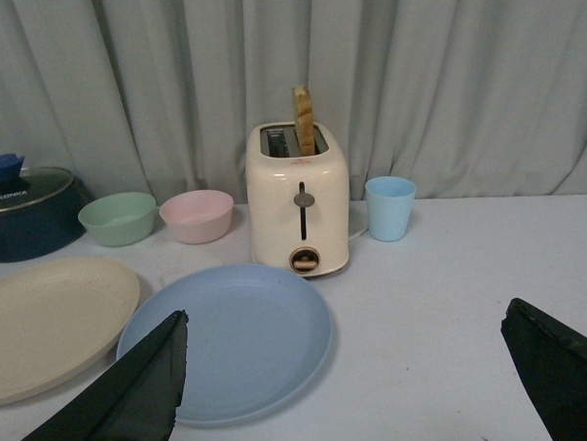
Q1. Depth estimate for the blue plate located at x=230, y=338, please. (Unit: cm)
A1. That's 43.8 cm.

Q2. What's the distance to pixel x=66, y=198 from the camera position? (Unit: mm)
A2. It's 614 mm away.

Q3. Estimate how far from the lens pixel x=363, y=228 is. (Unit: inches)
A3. I'd say 25.0 in.

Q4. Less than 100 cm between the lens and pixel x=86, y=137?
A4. yes

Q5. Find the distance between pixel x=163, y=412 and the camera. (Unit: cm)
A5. I'd say 8.5 cm.

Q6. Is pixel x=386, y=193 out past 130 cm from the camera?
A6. no

